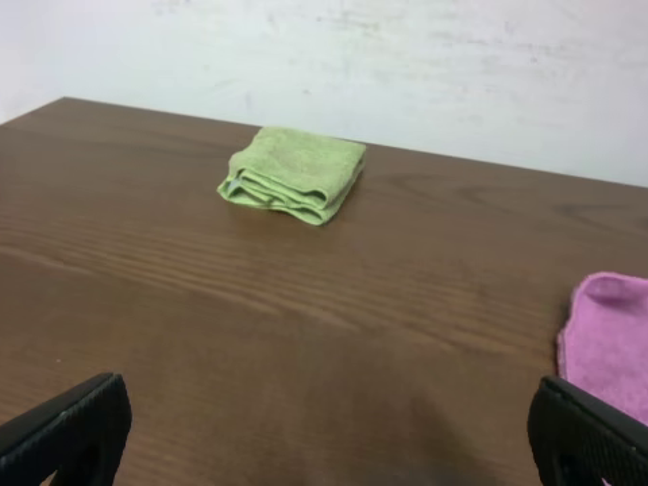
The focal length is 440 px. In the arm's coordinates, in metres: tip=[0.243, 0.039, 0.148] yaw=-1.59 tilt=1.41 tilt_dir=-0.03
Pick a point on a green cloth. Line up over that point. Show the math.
Green cloth: at (297, 168)
Where the gripper would land: below the picture
Error right in the picture: about -0.021 m
Error up in the picture: about 0.372 m
Picture right, in the arm's axes = (cos(yaw), sin(yaw)) = (cos(-1.59), sin(-1.59)) = (-0.019, -1.000)
Picture up, in the arm's axes = (-sin(yaw), cos(yaw)) = (1.000, -0.019)
Move = error right * picture right + error up * picture up = -0.021 * (-0.019, -1.000) + 0.372 * (1.000, -0.019) = (0.372, 0.014) m
New position = tip + move = (0.243, 0.039) + (0.372, 0.014) = (0.615, 0.053) m
Distance to move = sqrt(0.372^2 + 0.014^2) = 0.372 m
Lined up already (within 0.02 m)? 0.372 >= 0.02, so no
